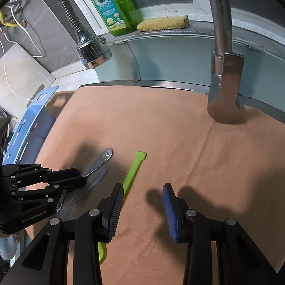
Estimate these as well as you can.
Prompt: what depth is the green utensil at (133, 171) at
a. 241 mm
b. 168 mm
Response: b. 168 mm

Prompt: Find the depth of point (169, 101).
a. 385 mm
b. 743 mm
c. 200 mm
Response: c. 200 mm

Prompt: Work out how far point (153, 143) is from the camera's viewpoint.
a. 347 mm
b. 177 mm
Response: b. 177 mm

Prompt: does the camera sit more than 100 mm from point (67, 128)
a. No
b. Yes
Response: b. Yes

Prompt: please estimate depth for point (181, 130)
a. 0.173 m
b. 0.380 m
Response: a. 0.173 m

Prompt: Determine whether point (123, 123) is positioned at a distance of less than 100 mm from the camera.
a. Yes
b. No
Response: b. No

